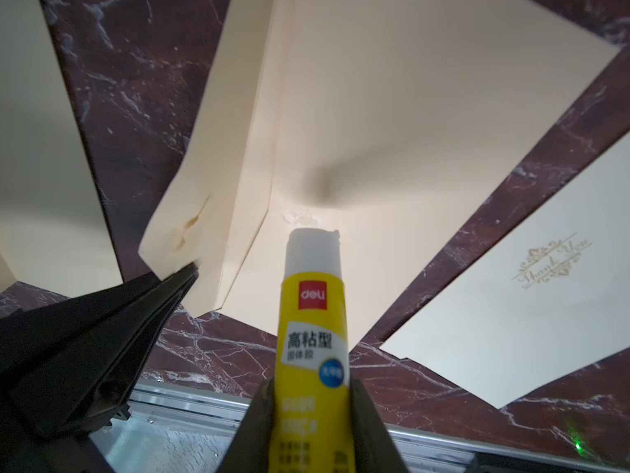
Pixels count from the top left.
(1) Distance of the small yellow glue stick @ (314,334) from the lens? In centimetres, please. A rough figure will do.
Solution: around 9 cm
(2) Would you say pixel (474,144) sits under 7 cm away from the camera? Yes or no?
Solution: no
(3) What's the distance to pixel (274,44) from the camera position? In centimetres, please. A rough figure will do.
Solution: around 11 cm
